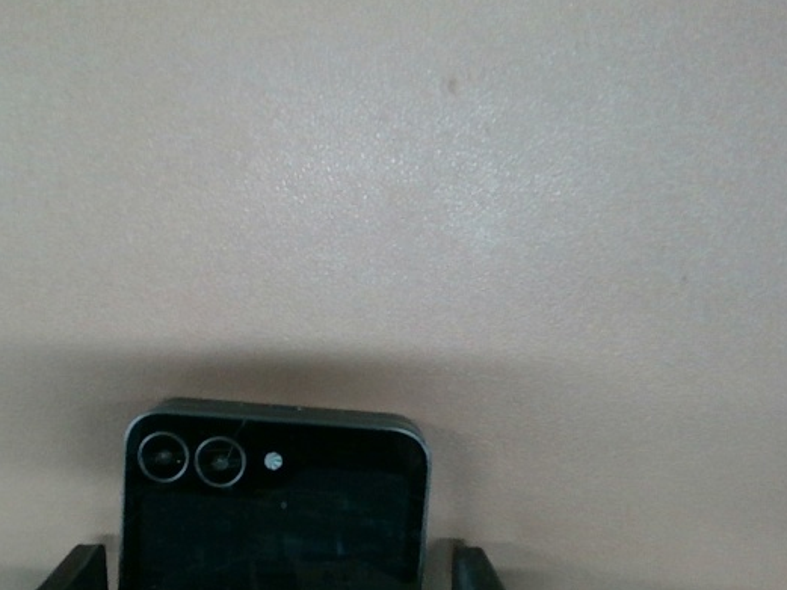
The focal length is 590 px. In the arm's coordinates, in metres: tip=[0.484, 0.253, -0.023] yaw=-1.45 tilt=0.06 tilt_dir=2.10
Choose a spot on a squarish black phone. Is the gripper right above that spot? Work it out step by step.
Squarish black phone: pixel (268, 553)
Going straight down, the gripper lands at: (280, 559)
Gap right in the picture ≈ 0.001 m
Gap up in the picture ≈ 0.016 m
Picture right, in the arm's axes = (cos(yaw), sin(yaw)) = (cos(-1.45), sin(-1.45)) = (0.121, -0.993)
Picture up, in the arm's axes = (-sin(yaw), cos(yaw)) = (0.993, 0.121)
Move = gap right × picture right + gap up × picture up = 0.001 × (0.121, -0.993) + 0.016 × (0.993, 0.121) = (0.016, 0.001) m
Target = tip + move = (0.484, 0.253) + (0.016, 0.001) = (0.500, 0.254) m
Distance to move = √(0.016² + 0.001²) = 0.016 m
Lined up (within 0.02 m)? 0.016 < 0.02, so yes
